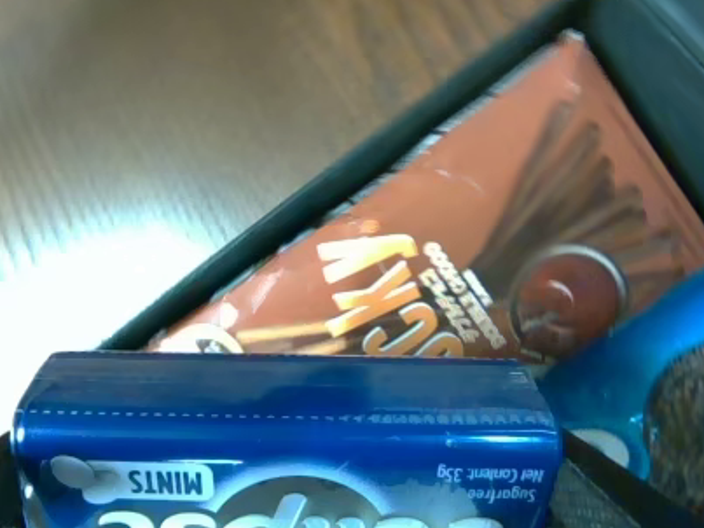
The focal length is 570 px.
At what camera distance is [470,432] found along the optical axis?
0.251 feet

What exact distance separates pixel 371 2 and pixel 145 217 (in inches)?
5.09

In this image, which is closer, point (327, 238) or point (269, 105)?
point (327, 238)

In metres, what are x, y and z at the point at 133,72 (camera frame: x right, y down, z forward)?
(-0.097, -0.085, 0.241)

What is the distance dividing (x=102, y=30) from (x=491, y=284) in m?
0.207

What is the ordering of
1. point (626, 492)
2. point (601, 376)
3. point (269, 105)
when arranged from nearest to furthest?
1. point (626, 492)
2. point (601, 376)
3. point (269, 105)

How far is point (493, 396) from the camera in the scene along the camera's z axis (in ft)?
0.271

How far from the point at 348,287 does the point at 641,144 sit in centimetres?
8.4

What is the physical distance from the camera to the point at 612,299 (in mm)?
156

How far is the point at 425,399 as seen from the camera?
0.264 ft

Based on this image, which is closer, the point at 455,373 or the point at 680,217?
the point at 455,373

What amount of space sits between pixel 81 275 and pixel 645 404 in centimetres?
21.3

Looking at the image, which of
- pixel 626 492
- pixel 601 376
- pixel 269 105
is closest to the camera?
pixel 626 492

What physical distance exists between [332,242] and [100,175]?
0.143 m

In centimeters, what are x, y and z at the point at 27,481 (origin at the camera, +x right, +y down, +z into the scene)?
(-4.2, 2.9, 6.9)

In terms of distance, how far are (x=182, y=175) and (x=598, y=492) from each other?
0.670 ft

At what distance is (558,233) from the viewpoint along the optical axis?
15.5cm

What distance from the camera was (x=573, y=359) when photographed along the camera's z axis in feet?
0.483

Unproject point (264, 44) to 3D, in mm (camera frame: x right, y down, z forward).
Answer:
(-37, -92, 235)

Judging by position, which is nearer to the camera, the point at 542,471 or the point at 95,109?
the point at 542,471

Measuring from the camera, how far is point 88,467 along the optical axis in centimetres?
7.2

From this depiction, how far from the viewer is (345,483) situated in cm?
7.6

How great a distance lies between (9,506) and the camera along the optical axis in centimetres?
6.1
